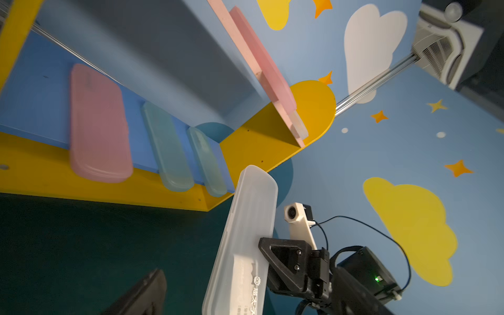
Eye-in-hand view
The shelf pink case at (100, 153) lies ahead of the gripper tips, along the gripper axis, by 175 millimetres.
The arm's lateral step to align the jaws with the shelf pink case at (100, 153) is 213 millimetres to the left.
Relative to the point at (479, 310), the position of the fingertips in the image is higher.
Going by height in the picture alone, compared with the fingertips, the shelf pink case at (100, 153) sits higher.
